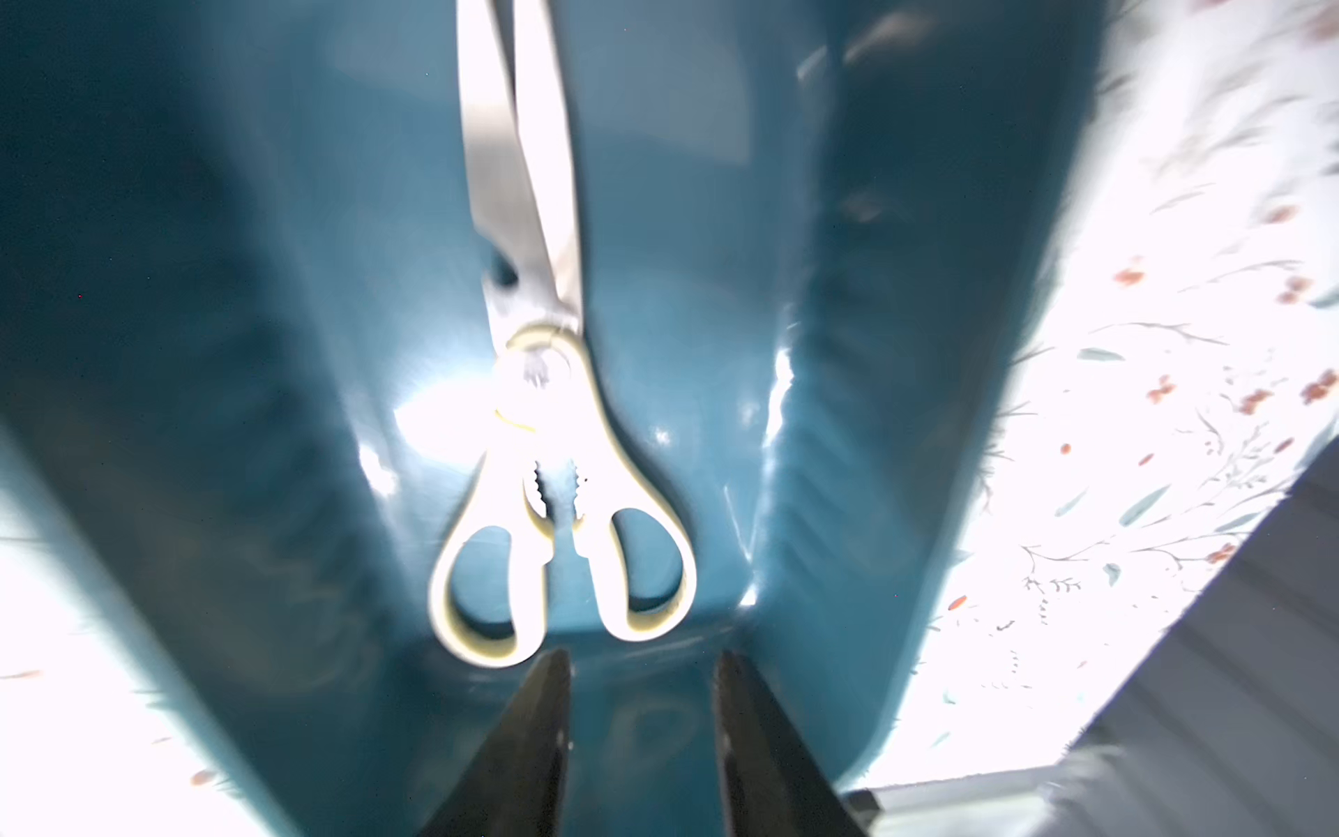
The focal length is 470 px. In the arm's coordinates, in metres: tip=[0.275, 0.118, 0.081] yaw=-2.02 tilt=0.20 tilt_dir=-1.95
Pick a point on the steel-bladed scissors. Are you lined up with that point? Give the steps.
Steel-bladed scissors: pixel (518, 146)
Spot straight below the gripper: (612, 480)
Error right in the picture ~ -0.020 m
Error up in the picture ~ 0.090 m
Picture right, in the arm's axes = (cos(yaw), sin(yaw)) = (cos(-2.02), sin(-2.02)) = (-0.434, -0.901)
Picture up, in the arm's axes = (-sin(yaw), cos(yaw)) = (0.901, -0.434)
Move = error right * picture right + error up * picture up = -0.020 * (-0.434, -0.901) + 0.090 * (0.901, -0.434) = (0.090, -0.021) m
Goal = tip + move = (0.275, 0.118) + (0.090, -0.021) = (0.365, 0.097) m
Distance to move = sqrt(0.090**2 + (-0.021)**2) = 0.092 m
Lined up (within 0.02 m)? 0.092 >= 0.02, so no
